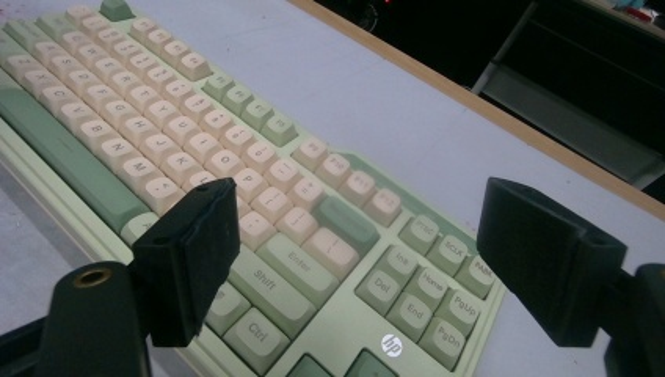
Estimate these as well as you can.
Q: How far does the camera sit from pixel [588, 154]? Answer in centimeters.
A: approx. 142 cm
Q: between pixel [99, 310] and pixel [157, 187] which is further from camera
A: pixel [157, 187]
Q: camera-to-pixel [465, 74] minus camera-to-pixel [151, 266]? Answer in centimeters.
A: approx. 153 cm
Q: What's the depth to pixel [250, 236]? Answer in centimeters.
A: approx. 17 cm
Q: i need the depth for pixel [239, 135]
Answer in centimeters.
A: approx. 21 cm
